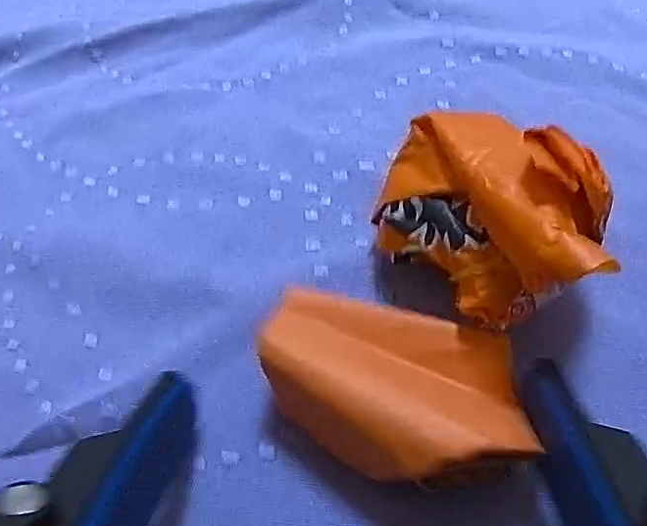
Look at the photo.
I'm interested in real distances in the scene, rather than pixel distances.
Operator: Please compute the straight-line distance between the spot at (487, 51) and the spot at (29, 153). Tell me briefly.
Robot: Somewhere around 0.153 m.
Operator: Is the spot at (487, 51) more than 0.09 m from where the picture was taken? (Y/N)
Robot: Y
Operator: The spot at (369, 447) is how far from the spot at (403, 472)? Answer in a sentence.
Robot: I get 0.008 m.
Operator: Tell me the distance from the viewpoint to the spot at (172, 376). Answer in a sentence.
Robot: I'd estimate 0.115 m.
Operator: Tell me the distance between the camera and the spot at (369, 447). Answer in a sentence.
Robot: I'd say 0.106 m.
Operator: At what distance from the camera does the spot at (147, 513) appear? Answer in a sentence.
Robot: The spot at (147, 513) sits about 0.093 m away.
